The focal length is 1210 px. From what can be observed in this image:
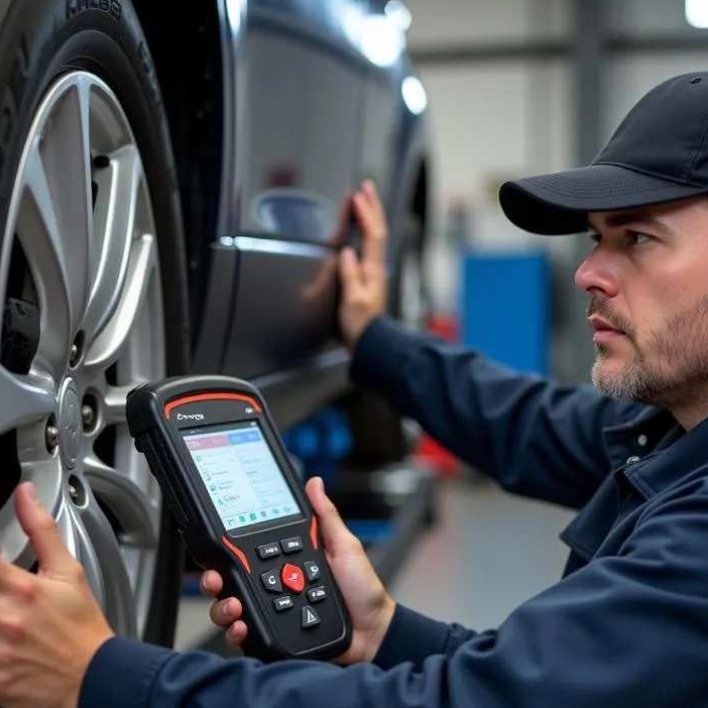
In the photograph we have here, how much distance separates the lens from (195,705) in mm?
871

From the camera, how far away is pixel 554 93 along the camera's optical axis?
947 cm

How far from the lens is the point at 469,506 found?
6.02 metres

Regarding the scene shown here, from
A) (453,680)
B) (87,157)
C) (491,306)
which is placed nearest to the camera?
(453,680)

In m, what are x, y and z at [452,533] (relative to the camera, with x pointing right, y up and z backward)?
(0.42, -0.76, -5.10)

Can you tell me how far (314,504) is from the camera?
46.0 inches

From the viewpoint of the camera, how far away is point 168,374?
1296 mm

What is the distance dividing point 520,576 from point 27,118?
3.43 m

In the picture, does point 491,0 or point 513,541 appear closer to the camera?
point 513,541

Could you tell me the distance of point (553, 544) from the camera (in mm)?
4770

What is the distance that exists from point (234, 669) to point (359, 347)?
3.45 ft

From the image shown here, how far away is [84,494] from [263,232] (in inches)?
20.6

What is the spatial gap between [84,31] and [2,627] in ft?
1.62

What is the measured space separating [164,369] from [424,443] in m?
6.15

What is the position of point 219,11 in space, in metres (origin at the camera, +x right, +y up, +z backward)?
(-0.14, 0.37, -1.32)

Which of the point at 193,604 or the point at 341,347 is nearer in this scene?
the point at 341,347

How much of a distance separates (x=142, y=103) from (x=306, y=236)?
0.58 metres

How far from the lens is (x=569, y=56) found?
30.8 ft

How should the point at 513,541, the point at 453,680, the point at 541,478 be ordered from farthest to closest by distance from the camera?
the point at 513,541 → the point at 541,478 → the point at 453,680

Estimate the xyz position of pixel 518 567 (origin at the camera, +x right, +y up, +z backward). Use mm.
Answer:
(586, -759, -4281)

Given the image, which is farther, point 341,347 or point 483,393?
point 341,347

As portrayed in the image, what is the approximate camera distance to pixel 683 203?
43.7 inches

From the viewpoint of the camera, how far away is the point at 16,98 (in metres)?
0.89
